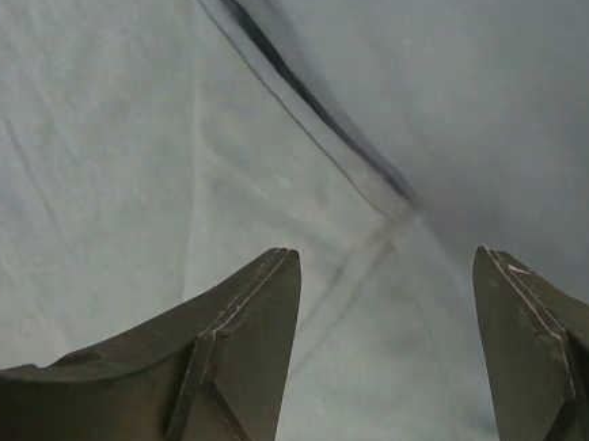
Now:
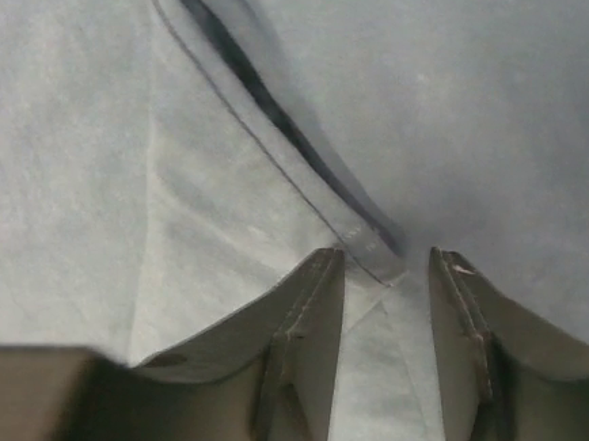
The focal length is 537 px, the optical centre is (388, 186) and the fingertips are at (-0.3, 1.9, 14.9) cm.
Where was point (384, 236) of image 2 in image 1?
[389, 180]
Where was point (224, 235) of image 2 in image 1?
[256, 187]
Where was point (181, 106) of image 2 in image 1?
[218, 76]
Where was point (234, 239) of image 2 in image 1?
[264, 191]
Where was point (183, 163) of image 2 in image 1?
[222, 126]
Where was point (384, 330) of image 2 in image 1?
[396, 270]
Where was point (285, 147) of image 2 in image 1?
[301, 105]
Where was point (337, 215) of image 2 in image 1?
[347, 160]
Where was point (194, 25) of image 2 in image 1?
[227, 12]
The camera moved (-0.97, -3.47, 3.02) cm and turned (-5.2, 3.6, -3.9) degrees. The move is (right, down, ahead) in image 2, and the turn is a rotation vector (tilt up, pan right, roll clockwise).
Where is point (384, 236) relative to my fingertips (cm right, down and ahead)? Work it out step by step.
Same point in image 1: (389, 180)
Lens distortion: small
Without the rotation = (389, 180) rotated by (5.2, -3.6, 3.9) degrees = (357, 130)
Disparity in y = 130 − 236 = -106 px
Pixels from centre = 130 − 186 = -56 px
Depth = (focal length × move down − pixels from centre × move ahead) ÷ disparity = (537 × (-3.47) − (-56) × 3.02) ÷ (-106) = (-1863.39 − (-169.12)) ÷ (-106) = -1694.27 ÷ (-106) = 16.0 cm
Right of the camera = (x − centre x) × depth ÷ focal length = (384 − 388) × 16.0 ÷ 537 = -0.1 cm
Down from the camera = (y − centre y) × depth ÷ focal length = (236 − 186) × 16.0 ÷ 537 = 1.5 cm
Offset = (right, down, depth) − fingertips = (-0.1, 1.5, 16.0) − (-0.3, 1.9, 14.9) = (0.2, -0.4, 1.1) cm
Between the fingers? maybe
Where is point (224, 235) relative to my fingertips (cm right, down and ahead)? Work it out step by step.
Same point in image 1: (256, 187)
Lens distortion: small
Without the rotation = (256, 187) rotated by (5.2, -3.6, 3.9) degrees = (221, 127)
Disparity in y = 127 − 235 = -108 px
Pixels from centre = 127 − 186 = -59 px
Depth = (focal length × move down − pixels from centre × move ahead) ÷ disparity = (537 × (-3.47) − (-59) × 3.02) ÷ (-108) = (-1863.39 − (-178.18)) ÷ (-108) = -1685.21 ÷ (-108) = 15.6 cm
Right of the camera = (x − centre x) × depth ÷ focal length = (224 − 388) × 15.6 ÷ 537 = -4.8 cm
Down from the camera = (y − centre y) × depth ÷ focal length = (235 − 186) × 15.6 ÷ 537 = 1.4 cm
Offset = (right, down, depth) − fingertips = (-4.8, 1.4, 15.6) − (-0.3, 1.9, 14.9) = (-4.5, -0.5, 0.7) cm
Between the fingers? maybe
